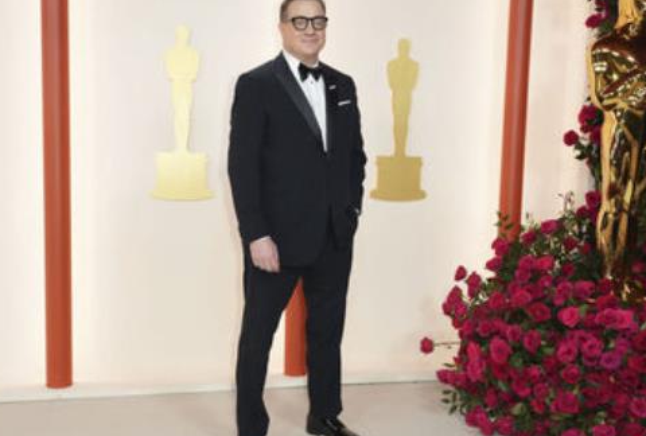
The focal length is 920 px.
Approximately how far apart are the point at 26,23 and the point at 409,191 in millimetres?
1652

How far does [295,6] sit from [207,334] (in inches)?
61.3

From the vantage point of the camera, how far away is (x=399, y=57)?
3.77 m

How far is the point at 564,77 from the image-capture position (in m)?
3.97

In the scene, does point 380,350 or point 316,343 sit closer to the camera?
point 316,343

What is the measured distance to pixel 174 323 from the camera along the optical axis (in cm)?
371

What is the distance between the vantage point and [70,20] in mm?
3441

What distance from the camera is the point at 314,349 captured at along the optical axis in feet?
10.0

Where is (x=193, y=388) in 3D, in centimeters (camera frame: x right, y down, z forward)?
(-51, 67, 362)

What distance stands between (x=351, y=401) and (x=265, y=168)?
1.19m

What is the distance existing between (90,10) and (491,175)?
70.5 inches

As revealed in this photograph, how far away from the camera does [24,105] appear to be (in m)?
3.43

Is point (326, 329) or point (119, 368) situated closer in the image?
point (326, 329)

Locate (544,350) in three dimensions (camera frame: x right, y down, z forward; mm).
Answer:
(741, 444, 3063)

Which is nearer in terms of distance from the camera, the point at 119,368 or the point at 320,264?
the point at 320,264

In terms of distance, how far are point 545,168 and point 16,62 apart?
224 centimetres

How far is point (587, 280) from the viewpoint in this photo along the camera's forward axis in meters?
3.41

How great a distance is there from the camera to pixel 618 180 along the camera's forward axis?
3.28 metres

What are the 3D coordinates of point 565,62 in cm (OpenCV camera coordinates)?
(105, -67, 396)

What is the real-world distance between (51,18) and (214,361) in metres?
1.49

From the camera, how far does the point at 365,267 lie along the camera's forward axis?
12.7ft
